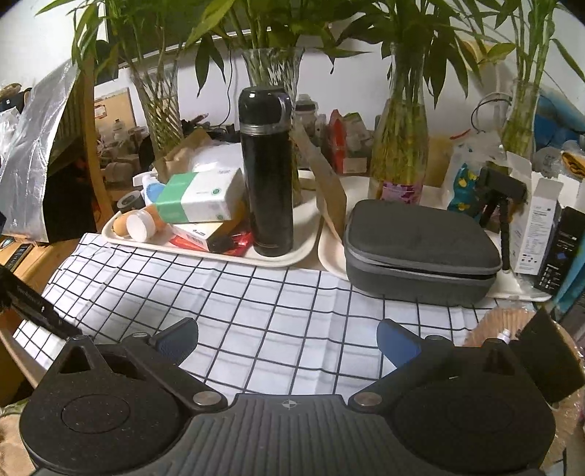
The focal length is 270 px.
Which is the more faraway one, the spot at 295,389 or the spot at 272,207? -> The spot at 272,207.
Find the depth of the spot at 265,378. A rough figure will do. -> About 11 inches.
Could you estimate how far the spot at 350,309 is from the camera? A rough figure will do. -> About 13 inches.
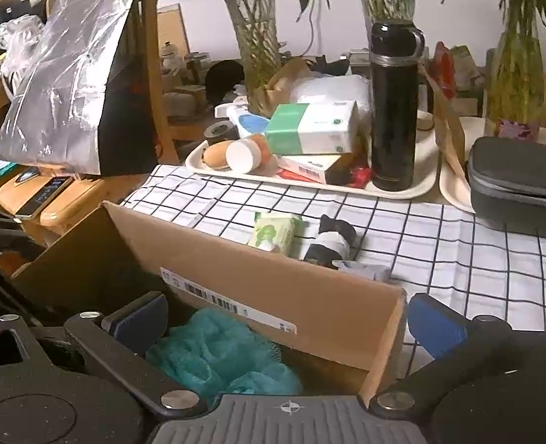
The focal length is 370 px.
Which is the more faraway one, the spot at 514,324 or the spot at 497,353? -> The spot at 514,324.
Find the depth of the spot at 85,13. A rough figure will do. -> About 30 inches.
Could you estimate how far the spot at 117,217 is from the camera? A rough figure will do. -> About 12 inches.
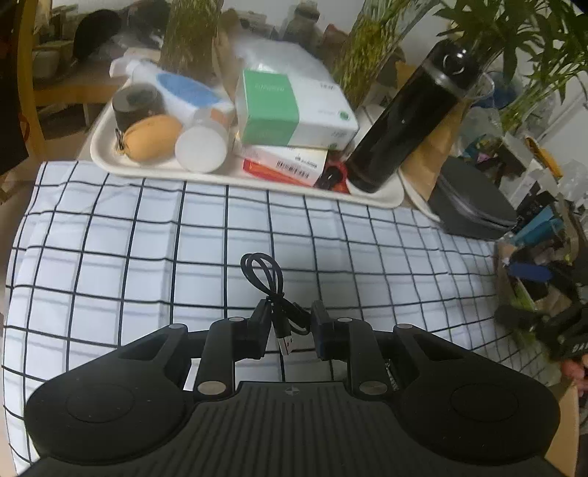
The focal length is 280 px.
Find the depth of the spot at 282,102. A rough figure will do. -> About 10 inches.
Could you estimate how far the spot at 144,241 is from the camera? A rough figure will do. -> About 9 inches.
